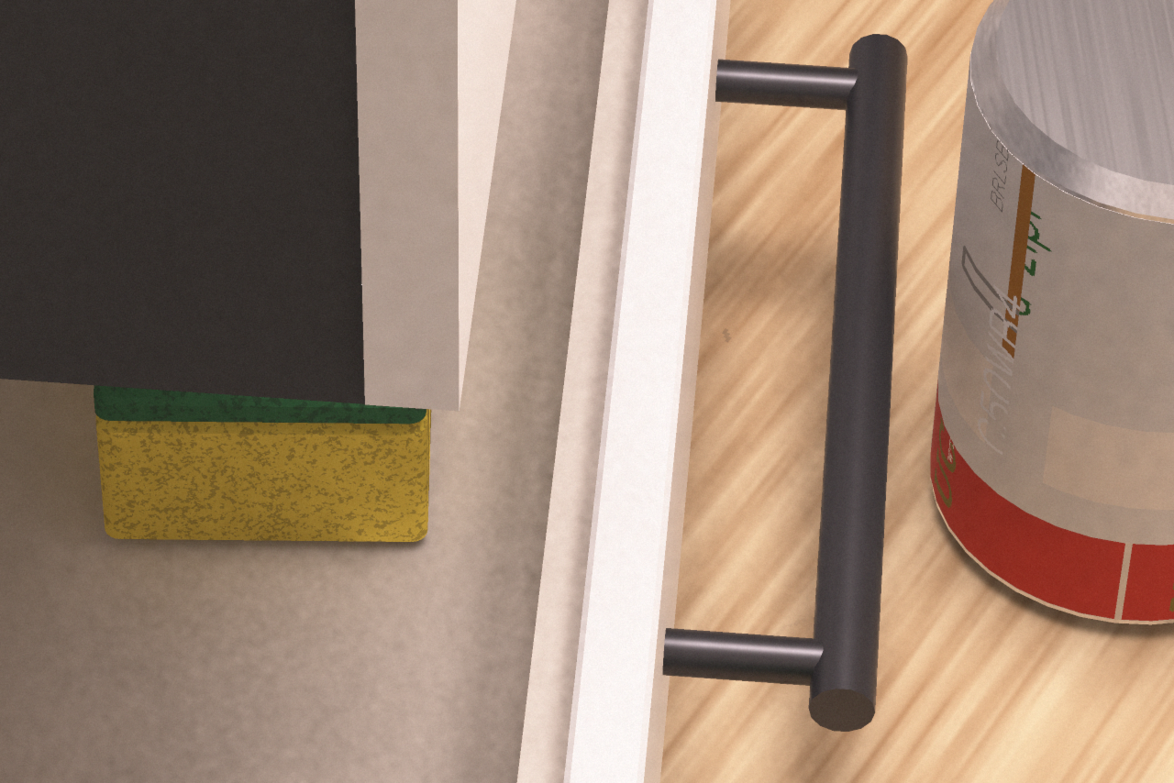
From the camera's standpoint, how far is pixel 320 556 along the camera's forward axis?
84.9 cm

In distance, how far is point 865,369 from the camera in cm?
81.8

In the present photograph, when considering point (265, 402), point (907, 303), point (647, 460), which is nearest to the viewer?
point (647, 460)

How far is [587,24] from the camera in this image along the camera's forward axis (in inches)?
37.47

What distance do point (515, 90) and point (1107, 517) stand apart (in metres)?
0.169

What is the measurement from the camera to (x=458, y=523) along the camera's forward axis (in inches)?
33.67

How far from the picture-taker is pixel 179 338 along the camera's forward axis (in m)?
0.591

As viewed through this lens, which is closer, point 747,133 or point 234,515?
point 234,515

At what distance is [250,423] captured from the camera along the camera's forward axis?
2.719 feet

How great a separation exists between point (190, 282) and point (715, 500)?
0.308m

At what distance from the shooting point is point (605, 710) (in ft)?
2.344

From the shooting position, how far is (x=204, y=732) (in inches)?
32.28

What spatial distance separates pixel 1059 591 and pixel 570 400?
0.120 meters

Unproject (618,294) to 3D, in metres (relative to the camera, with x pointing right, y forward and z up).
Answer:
(0.005, 0.778, 0.016)

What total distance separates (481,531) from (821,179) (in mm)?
131

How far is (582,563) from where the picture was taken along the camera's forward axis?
0.757 m

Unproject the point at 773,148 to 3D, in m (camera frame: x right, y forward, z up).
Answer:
(0.038, 0.950, 0.049)

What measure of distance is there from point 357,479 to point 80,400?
6.7cm

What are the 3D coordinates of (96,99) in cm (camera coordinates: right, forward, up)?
(-5.9, 56.3, 3.5)

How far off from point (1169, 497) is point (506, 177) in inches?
6.31

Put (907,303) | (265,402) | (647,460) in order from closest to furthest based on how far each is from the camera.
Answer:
(647,460) < (265,402) < (907,303)

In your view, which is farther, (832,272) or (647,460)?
(832,272)

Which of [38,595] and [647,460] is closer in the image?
[647,460]
